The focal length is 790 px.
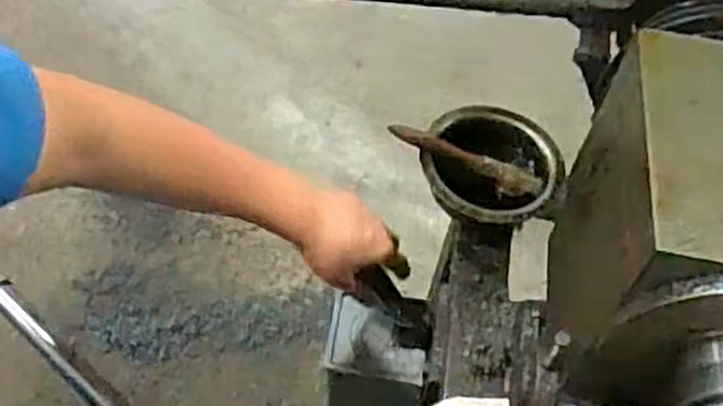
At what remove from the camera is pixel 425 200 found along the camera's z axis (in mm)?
1747

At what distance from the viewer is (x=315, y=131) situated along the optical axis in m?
1.828

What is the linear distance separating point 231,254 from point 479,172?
93.8 cm

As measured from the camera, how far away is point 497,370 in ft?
2.262

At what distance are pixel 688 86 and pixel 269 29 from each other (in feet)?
5.306

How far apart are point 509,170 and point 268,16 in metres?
1.365

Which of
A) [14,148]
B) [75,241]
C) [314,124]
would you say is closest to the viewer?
[14,148]

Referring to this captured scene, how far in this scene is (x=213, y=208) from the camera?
58.5 centimetres

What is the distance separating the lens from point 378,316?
0.757 m

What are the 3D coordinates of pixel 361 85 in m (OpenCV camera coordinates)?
(0.000, -0.289, 1.942)

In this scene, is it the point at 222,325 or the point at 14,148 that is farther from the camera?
the point at 222,325

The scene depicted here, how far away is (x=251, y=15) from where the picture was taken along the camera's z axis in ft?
6.535

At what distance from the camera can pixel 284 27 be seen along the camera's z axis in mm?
1987

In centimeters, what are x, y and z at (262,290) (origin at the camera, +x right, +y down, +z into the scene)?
(-19.2, 17.0, 153.4)

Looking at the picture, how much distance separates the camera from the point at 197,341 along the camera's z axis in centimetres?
143.7

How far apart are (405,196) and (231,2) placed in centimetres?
68.7

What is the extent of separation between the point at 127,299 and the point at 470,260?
90.1cm

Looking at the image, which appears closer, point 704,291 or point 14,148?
point 14,148

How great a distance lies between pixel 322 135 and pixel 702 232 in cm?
145.0

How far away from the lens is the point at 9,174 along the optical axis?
1.207ft

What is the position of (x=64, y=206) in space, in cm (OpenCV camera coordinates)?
(-61.2, 0.8, 161.8)

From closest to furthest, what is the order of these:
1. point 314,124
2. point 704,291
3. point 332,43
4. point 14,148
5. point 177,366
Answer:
1. point 14,148
2. point 704,291
3. point 177,366
4. point 314,124
5. point 332,43

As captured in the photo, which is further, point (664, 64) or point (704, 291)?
point (664, 64)
